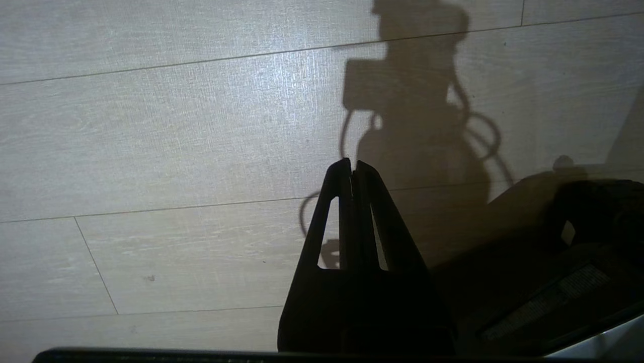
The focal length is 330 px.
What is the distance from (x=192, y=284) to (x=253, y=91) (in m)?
0.34

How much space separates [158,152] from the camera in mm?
453

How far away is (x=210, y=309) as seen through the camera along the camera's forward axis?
0.56 m

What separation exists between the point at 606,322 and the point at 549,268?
0.223 ft

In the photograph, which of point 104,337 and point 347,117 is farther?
point 104,337

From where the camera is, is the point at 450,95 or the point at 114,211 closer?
the point at 450,95

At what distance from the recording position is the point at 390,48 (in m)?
0.39

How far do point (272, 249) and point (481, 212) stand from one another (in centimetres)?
31.6

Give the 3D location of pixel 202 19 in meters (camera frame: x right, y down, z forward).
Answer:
(-0.143, -0.195, 0.387)

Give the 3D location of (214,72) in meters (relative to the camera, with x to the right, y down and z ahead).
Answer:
(-0.136, -0.139, 0.410)

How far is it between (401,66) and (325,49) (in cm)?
9.5

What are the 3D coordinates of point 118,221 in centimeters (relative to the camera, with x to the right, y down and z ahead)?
(-31.3, 5.8, 50.0)

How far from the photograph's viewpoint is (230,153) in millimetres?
450

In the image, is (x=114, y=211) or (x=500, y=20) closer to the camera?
(x=500, y=20)

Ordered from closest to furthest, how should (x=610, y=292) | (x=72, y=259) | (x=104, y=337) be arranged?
(x=610, y=292), (x=72, y=259), (x=104, y=337)

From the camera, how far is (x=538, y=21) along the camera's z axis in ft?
1.24

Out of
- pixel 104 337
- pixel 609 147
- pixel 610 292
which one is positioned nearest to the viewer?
pixel 610 292

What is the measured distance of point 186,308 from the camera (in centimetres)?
56.3

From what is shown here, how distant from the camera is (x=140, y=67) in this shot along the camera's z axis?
410 mm

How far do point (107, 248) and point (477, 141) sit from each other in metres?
0.58

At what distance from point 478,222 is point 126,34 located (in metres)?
0.53

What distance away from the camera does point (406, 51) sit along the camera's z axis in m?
0.40

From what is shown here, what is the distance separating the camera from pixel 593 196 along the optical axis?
416mm
